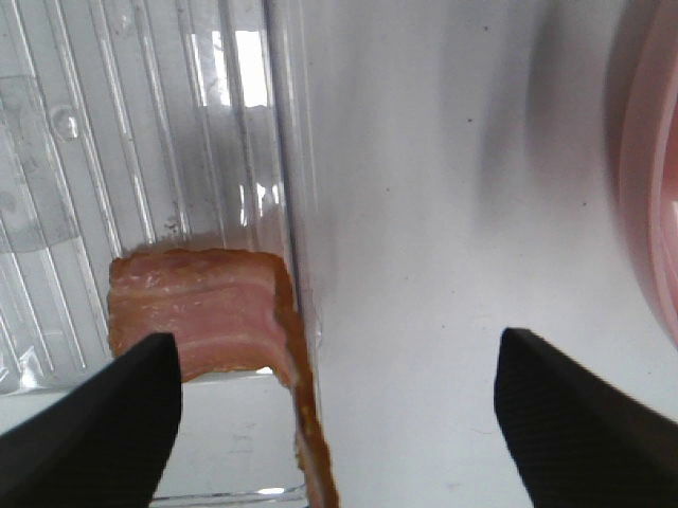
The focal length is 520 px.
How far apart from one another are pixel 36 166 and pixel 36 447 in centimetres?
10.5

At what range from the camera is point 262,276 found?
0.16m

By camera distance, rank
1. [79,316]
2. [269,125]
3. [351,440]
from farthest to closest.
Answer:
[351,440] → [79,316] → [269,125]

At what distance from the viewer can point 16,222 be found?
16.1 centimetres

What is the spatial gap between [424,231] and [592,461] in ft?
0.31

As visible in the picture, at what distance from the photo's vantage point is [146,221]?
0.16 m

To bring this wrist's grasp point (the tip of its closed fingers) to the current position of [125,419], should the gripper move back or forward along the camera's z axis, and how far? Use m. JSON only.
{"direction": "back", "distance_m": 0.029}

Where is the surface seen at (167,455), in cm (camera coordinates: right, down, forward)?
(-3.6, 4.8, 11.2)

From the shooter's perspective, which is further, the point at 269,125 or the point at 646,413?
the point at 269,125

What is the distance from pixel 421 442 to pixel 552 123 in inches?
5.02

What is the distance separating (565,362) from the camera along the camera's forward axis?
100 mm

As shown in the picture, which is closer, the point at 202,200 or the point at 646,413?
the point at 646,413

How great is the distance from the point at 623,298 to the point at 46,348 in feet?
0.65

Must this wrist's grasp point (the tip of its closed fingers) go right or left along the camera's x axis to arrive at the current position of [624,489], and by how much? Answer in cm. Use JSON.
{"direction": "right", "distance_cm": 4.0}

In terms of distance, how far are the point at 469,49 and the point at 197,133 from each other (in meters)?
0.08

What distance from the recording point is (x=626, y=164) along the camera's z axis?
145mm

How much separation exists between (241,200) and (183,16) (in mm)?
53

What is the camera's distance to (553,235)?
0.17 metres

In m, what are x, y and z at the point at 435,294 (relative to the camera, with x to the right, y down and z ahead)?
(0.034, 0.022, 0.178)

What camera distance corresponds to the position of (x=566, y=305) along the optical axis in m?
0.18

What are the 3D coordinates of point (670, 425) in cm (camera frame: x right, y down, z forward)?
(5.0, 2.9, 7.9)

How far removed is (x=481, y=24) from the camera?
145 millimetres

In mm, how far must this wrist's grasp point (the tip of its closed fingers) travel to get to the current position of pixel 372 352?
68

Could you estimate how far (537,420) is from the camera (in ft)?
0.33

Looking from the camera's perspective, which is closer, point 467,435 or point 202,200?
point 202,200

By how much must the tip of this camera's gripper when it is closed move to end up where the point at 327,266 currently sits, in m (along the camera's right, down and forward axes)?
(-0.003, -0.020, 0.051)

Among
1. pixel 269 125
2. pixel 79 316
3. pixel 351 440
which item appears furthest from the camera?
pixel 351 440
